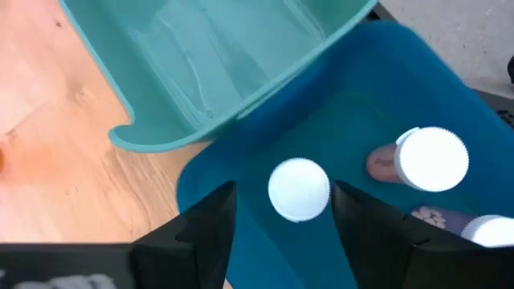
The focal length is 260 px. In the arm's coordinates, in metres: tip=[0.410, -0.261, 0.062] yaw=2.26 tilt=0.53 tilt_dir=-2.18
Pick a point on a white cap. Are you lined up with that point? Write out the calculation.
White cap: at (299, 185)
Where the gripper would land: (282, 190)
Error right in the image ~ 0.007 m
Error up in the image ~ 0.002 m
Image right, in the arm's axes = (cos(yaw), sin(yaw)) = (cos(2.26), sin(2.26)) = (-0.636, 0.772)
Image up, in the arm's axes = (-sin(yaw), cos(yaw)) = (-0.772, -0.636)
Move = error right * image right + error up * image up = 0.007 * (-0.636, 0.772) + 0.002 * (-0.772, -0.636) = (-0.006, 0.004) m
Goal = tip + move = (0.410, -0.261) + (-0.006, 0.004) = (0.404, -0.257) m
Length of the move = sqrt((-0.006)**2 + 0.004**2) = 0.007 m
Lined up (within 0.02 m)? 0.007 < 0.02, so yes
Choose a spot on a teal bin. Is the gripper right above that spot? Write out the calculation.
Teal bin: at (197, 57)
Where the gripper would land: (282, 190)
Error right in the image ~ -0.064 m
Error up in the image ~ 0.094 m
Image right, in the arm's axes = (cos(yaw), sin(yaw)) = (cos(2.26), sin(2.26)) = (-0.636, 0.772)
Image up, in the arm's axes = (-sin(yaw), cos(yaw)) = (-0.772, -0.636)
Move = error right * image right + error up * image up = -0.064 * (-0.636, 0.772) + 0.094 * (-0.772, -0.636) = (-0.032, -0.109) m
Goal = tip + move = (0.410, -0.261) + (-0.032, -0.109) = (0.378, -0.370) m
Length of the move = sqrt((-0.032)**2 + (-0.109)**2) = 0.114 m
Lined up (within 0.02 m)? 0.114 >= 0.02, so no
